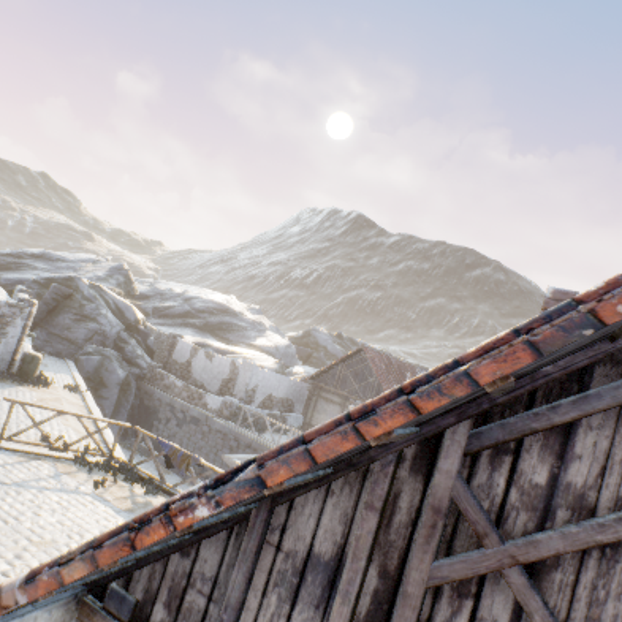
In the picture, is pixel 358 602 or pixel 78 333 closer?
pixel 358 602

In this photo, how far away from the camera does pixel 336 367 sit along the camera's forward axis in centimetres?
2953

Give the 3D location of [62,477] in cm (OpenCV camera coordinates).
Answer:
(-616, 409, 1219)

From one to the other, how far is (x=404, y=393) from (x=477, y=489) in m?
0.76

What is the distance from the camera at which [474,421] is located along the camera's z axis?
2.37 metres

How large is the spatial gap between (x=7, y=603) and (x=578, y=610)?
8.07 ft

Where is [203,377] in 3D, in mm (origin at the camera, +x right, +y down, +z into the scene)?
(-6200, 3759, 28421)

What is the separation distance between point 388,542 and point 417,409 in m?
0.91

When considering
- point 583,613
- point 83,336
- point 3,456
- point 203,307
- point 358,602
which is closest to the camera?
point 583,613

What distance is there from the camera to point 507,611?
2.20 m

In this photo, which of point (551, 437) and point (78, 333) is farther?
point (78, 333)

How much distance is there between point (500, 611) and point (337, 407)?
89.8 feet

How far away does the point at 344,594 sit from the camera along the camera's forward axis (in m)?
2.40

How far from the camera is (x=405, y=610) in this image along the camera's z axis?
2.30 meters

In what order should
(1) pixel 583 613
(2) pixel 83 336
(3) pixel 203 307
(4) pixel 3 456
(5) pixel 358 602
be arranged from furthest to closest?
(3) pixel 203 307, (2) pixel 83 336, (4) pixel 3 456, (5) pixel 358 602, (1) pixel 583 613

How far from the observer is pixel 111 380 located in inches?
1085

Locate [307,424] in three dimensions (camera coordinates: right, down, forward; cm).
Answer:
(-33, 662, 2989)

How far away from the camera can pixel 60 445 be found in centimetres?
1423

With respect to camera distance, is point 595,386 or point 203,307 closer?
point 595,386

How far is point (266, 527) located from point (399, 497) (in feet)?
2.29

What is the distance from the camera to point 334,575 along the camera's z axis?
2463 mm

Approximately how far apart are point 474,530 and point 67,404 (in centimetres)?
1945

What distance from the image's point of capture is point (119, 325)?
3011 centimetres
